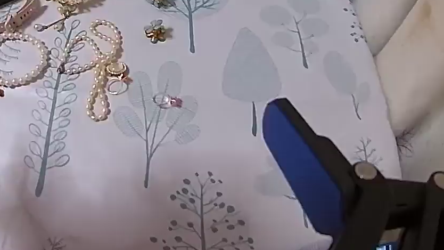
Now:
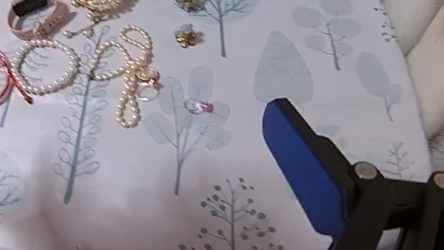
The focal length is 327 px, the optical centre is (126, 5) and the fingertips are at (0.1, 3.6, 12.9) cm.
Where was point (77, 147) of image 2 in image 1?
[48, 140]
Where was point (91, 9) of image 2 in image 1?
[62, 3]
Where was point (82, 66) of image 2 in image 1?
[53, 60]
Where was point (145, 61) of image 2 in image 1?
[115, 55]
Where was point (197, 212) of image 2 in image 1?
[167, 205]
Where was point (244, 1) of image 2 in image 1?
out of view
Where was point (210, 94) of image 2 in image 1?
[178, 88]
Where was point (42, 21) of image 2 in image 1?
[13, 14]
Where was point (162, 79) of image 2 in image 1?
[131, 74]
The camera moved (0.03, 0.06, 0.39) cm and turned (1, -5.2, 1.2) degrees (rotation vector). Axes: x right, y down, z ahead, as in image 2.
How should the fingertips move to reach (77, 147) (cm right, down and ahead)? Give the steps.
In image 1: (48, 140)
Lens distortion: too large to triangulate
Depth by eye ≈ 27.2 cm
Right of the camera ≈ -4.3 cm
Down from the camera ≈ 12.8 cm
Offset = (right, down, depth) - fingertips = (-4.3, 12.8, 27.2) - (0.1, 3.6, 12.9) = (-4.4, 9.2, 14.3) cm
Between the fingers? no
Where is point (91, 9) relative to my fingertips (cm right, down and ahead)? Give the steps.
In image 1: (62, 3)
Lens distortion: small
Without the rotation = (62, 3) rotated by (-1, 5.2, -1.2) degrees = (92, 10)
Shift in x = 92 - 91 = 1 px, too small to triangulate
Depth by eye ≈ 37.6 cm
Right of the camera = (x - centre x) × depth / focal length = (91 - 126) × 37.6 / 327 = -4.0 cm
Down from the camera = (y - centre y) × depth / focal length = (9 - 5) × 37.6 / 327 = 0.5 cm
Offset = (right, down, depth) - fingertips = (-4.0, 0.5, 37.6) - (0.1, 3.6, 12.9) = (-4.1, -3.1, 24.7) cm
Between the fingers? no
